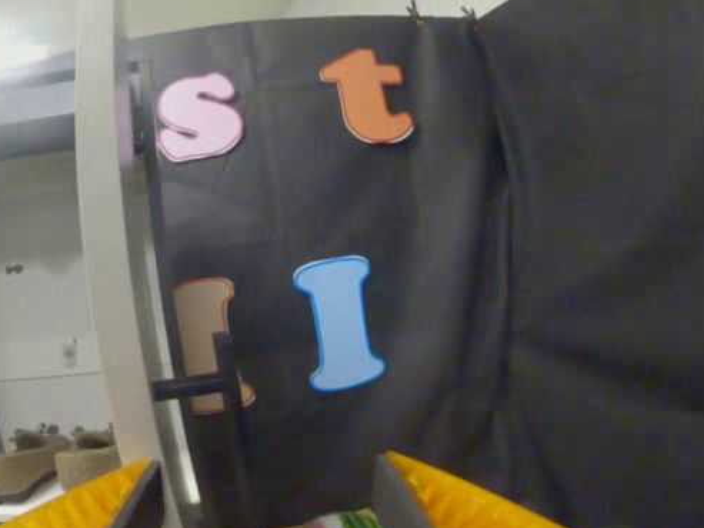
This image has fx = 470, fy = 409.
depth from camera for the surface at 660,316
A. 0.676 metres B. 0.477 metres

A

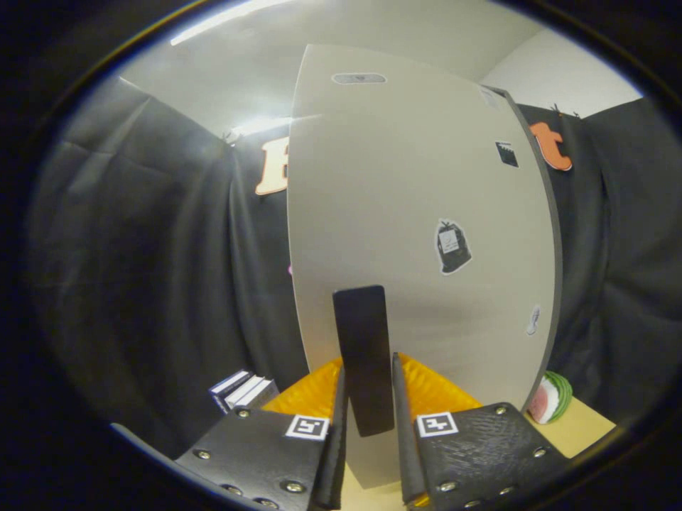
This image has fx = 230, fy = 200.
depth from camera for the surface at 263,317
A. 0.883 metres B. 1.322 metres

A

